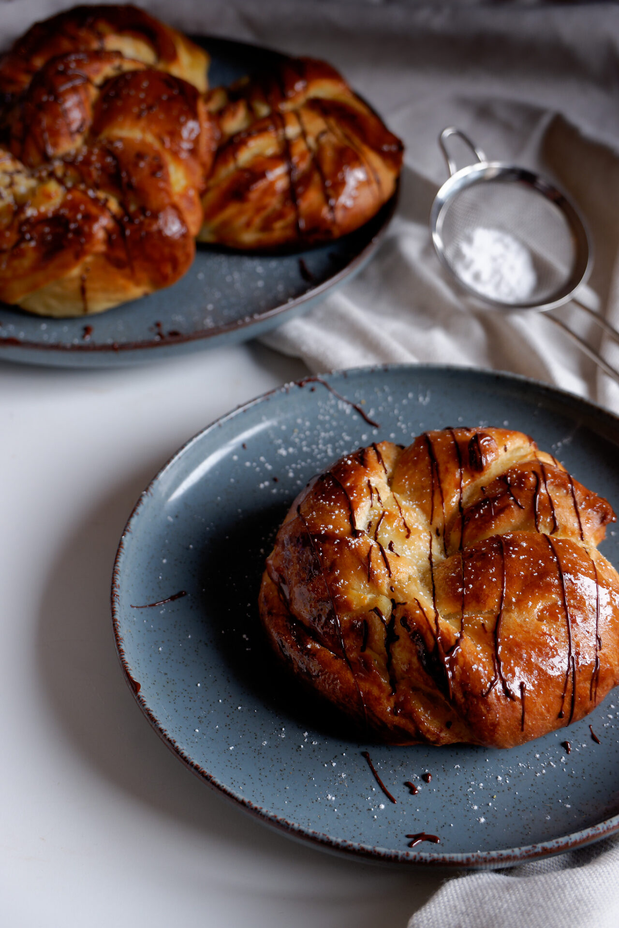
[request] Tell me the distance between the camera and the chocolate drizzle on plate @ (340,397). Report lengths in cm.
[reply] approx. 43.7 centimeters
[request] For this image, is the camera closer to the spot at pixel (20,231) or not, when compared with the metal sieve rim @ (530,184)? True or false?
[reply] true
[request] Order the spot at pixel (334,638) and the spot at pixel (441,197) by distance to the camera: which is closest?
[reply] the spot at pixel (334,638)
[request] depth from camera for the spot at pixel (517,77)
Report lengths in cm.
[reply] approx. 55.8 centimeters
